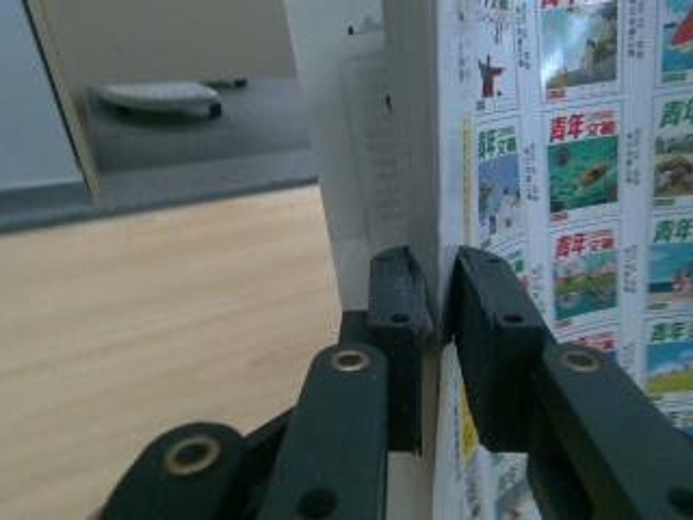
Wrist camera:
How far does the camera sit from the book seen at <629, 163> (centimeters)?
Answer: It's 12.9 centimeters away.
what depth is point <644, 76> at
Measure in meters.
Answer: 0.118 meters or so.
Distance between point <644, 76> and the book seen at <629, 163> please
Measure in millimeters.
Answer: Just about 24 millimeters.
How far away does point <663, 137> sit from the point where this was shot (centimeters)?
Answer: It's about 12.5 centimeters away.
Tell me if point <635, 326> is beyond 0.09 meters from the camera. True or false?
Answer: true
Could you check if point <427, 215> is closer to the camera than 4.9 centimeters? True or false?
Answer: false
